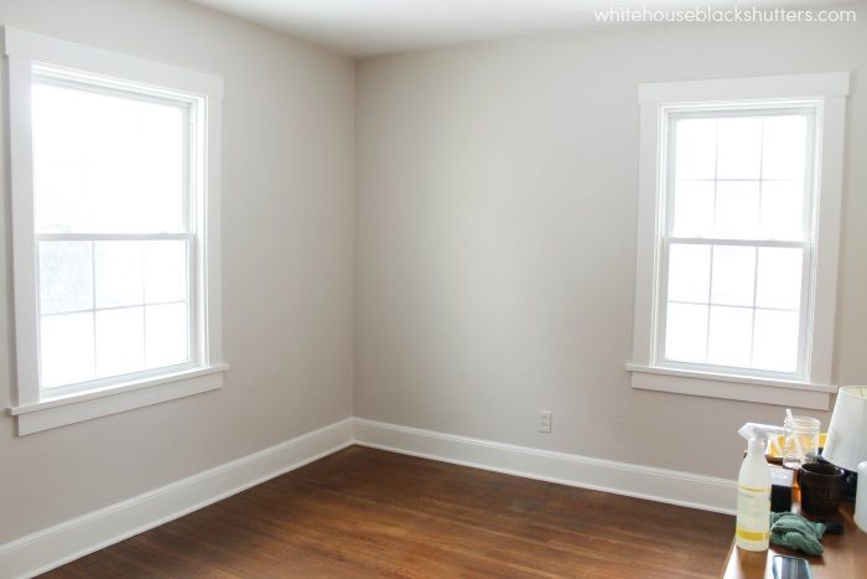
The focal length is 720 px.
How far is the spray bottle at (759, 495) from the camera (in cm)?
176.7
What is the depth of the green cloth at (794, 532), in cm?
180.2
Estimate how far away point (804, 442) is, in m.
2.277
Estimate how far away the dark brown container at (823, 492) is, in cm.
197.9
